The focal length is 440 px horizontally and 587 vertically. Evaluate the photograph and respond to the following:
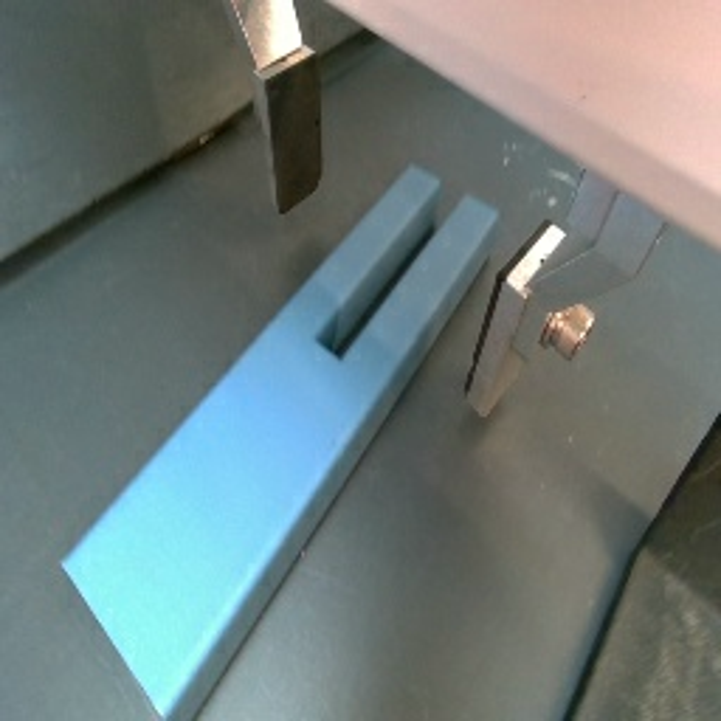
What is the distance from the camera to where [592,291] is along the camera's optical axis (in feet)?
0.309

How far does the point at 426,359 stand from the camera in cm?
14.9

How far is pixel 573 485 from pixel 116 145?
0.197 m

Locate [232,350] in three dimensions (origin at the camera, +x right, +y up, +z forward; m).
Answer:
(-0.041, 0.003, 0.152)

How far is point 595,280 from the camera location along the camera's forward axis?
9.2 cm

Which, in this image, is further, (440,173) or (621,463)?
(440,173)

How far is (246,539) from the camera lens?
10.5cm

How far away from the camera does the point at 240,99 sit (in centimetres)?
21.1

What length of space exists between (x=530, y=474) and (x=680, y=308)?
0.270ft

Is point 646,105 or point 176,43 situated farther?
point 176,43

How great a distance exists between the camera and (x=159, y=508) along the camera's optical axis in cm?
10.8

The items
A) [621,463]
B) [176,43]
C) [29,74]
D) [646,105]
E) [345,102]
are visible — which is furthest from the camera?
[345,102]

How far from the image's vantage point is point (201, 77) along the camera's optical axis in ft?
0.660

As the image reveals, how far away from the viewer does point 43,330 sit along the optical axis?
0.157 metres

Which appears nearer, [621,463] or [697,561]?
[697,561]

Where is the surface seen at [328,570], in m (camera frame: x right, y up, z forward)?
(-0.006, -0.041, 0.116)

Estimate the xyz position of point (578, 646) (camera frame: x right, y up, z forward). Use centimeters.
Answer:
(5.5, -5.2, 10.7)

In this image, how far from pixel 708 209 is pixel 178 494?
11.1cm

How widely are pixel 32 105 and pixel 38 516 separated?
12.0 cm

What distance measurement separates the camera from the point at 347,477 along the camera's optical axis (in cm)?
12.7

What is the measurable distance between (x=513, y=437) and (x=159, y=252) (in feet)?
0.469

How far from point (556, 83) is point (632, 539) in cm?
9.8

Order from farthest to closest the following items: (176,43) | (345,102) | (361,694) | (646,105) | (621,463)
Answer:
1. (345,102)
2. (176,43)
3. (621,463)
4. (361,694)
5. (646,105)
